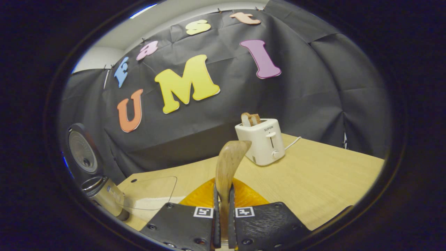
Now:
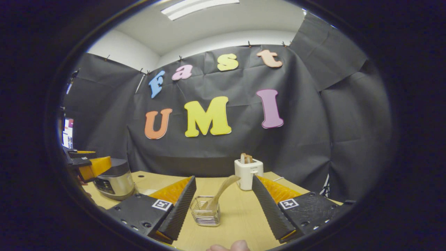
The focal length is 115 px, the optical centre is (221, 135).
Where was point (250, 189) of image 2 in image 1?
[271, 162]
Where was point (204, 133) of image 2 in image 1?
[186, 102]
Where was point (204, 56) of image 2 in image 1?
[169, 30]
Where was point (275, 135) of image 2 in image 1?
[274, 88]
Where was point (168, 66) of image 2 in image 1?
[132, 51]
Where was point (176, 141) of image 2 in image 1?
[156, 124]
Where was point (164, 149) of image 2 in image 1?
[145, 138]
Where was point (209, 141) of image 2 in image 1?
[196, 110]
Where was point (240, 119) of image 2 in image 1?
[227, 73]
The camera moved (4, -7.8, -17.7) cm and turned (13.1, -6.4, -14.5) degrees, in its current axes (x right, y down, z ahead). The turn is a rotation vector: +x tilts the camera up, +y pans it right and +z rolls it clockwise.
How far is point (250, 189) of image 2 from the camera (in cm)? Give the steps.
In image 1: (271, 162)
Lens distortion: too large to triangulate
Depth by eye ~ 50.1 cm
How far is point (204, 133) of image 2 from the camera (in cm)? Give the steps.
In image 1: (186, 102)
Lens distortion: too large to triangulate
Depth by eye ~ 78.4 cm
